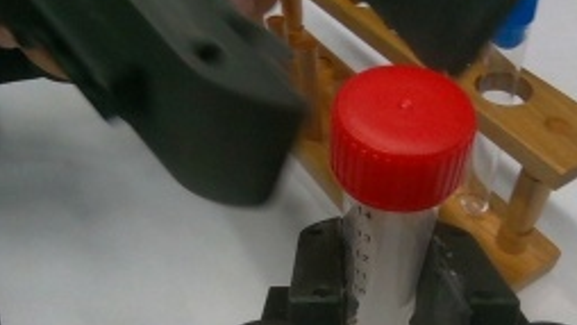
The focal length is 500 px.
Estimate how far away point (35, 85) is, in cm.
35.0
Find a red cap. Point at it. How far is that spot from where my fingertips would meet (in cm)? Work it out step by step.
Where the fingertips would meet: pixel (372, 264), depth ≈ 11.2 cm
Red cap: pixel (403, 112), depth ≈ 6.1 cm
Forward = object depth − fingertip depth = 6.1 − 11.2 = -5.1 cm
Right of the fingertips ≈ 0.0 cm
Down from the fingertips ≈ -2.2 cm
Distance = √(forward² + right² + down²) = √((-5.1)² + 0.0² + (-2.2)²) = 5.6 cm
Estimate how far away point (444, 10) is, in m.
0.093
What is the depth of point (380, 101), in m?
0.062
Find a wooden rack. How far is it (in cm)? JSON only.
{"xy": [559, 139], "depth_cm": 17.7}
